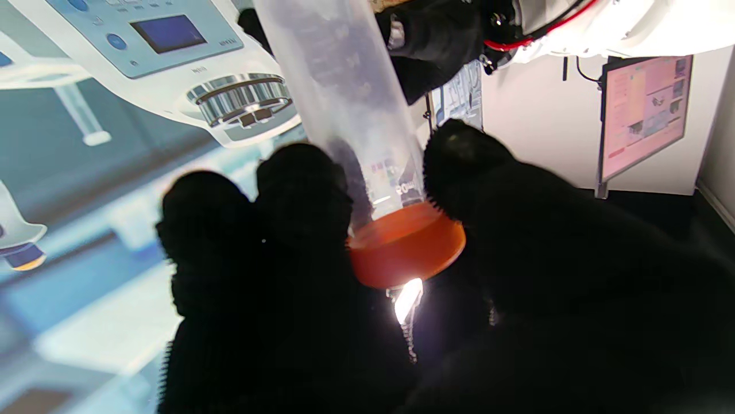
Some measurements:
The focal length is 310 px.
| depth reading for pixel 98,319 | 20.8 inches. |
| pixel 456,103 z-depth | 91.0 inches. |
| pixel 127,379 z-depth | 22.0 inches. |
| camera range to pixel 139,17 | 23.0 inches. |
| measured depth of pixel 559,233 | 2.4 inches. |
